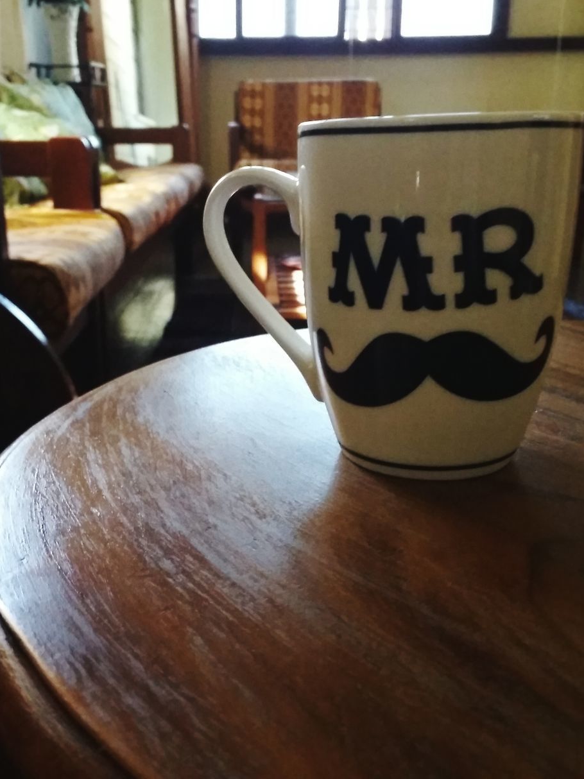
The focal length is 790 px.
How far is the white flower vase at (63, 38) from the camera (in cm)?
286.9
